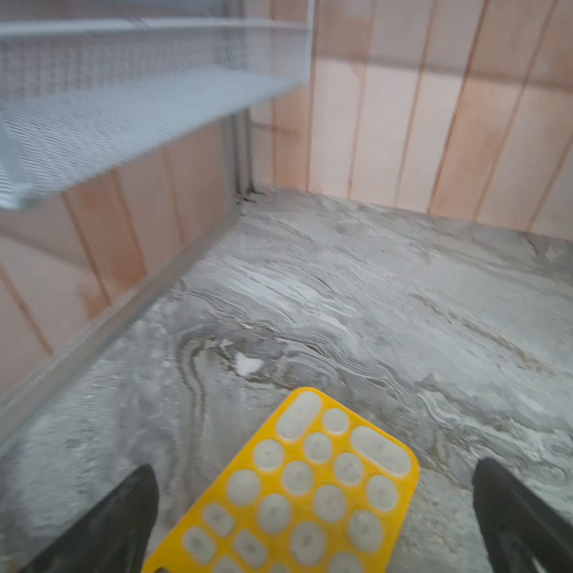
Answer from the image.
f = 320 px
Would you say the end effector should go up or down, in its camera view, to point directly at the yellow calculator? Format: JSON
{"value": "down"}
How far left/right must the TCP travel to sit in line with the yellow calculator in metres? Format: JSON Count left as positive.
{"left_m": 0.005}
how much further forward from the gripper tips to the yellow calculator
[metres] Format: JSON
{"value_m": 0.036}
